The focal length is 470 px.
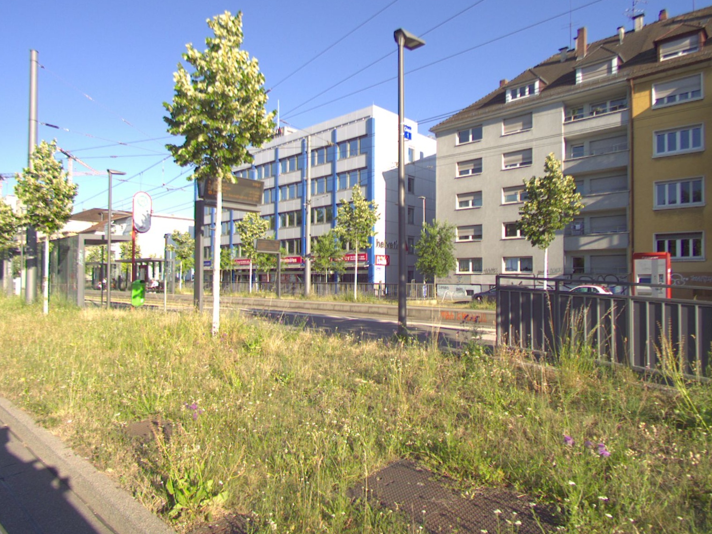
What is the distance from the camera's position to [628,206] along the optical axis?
107 feet

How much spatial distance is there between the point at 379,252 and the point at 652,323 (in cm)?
4379

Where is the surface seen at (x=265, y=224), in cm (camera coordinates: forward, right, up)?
(3200, -624, 287)

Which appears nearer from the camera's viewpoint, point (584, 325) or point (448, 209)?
point (584, 325)

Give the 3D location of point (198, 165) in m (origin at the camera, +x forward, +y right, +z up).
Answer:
(8.15, -2.79, 1.74)

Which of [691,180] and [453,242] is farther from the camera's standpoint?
[453,242]

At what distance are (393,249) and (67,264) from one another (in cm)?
3638

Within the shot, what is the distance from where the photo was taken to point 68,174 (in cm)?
1464

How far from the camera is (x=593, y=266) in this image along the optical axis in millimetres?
35167

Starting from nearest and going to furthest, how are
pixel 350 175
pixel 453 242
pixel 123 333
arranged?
pixel 123 333, pixel 453 242, pixel 350 175

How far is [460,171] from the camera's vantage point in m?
41.5

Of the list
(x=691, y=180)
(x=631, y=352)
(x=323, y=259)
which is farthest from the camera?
(x=323, y=259)

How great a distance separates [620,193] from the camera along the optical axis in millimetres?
33088

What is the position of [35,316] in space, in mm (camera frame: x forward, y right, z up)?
(14361, -10135, -1518)

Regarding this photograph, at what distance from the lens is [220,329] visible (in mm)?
7690

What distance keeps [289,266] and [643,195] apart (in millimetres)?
36710

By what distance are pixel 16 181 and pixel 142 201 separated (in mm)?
4314

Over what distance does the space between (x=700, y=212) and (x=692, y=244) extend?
6.48 ft

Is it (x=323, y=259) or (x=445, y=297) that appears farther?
(x=323, y=259)

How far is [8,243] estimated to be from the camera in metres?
21.7

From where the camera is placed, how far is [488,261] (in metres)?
39.3

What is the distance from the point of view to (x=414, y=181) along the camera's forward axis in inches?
2100

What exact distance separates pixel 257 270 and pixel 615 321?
49.6 metres
